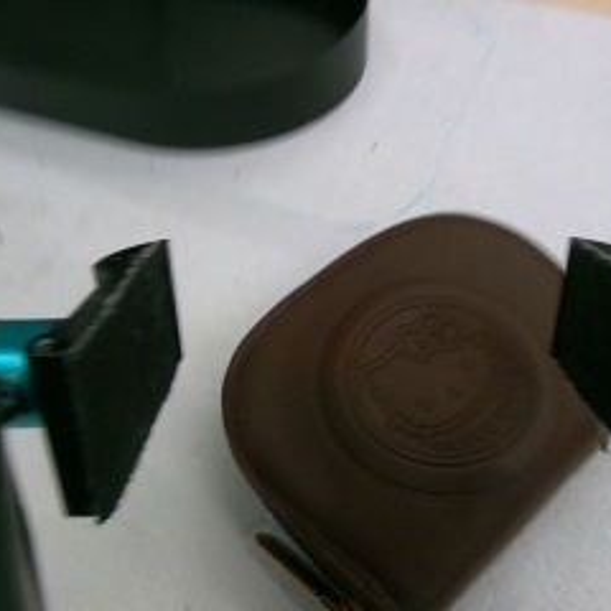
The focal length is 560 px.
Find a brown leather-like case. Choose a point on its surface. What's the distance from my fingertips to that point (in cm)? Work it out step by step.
Where the fingertips would meet: at (366, 337), depth ~ 11.2 cm
Brown leather-like case: at (411, 423), depth ~ 13.1 cm
Ahead = object depth - fingertip depth = 13.1 - 11.2 = 1.9 cm
Right of the fingertips ~ 1.2 cm
Down from the fingertips ~ 2.2 cm
Distance = sqrt(ahead**2 + right**2 + down**2) = sqrt(1.9**2 + 1.2**2 + 2.2**2) = 3.1 cm
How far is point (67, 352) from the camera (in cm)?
7.3
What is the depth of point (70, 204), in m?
0.221
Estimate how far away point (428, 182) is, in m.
0.222
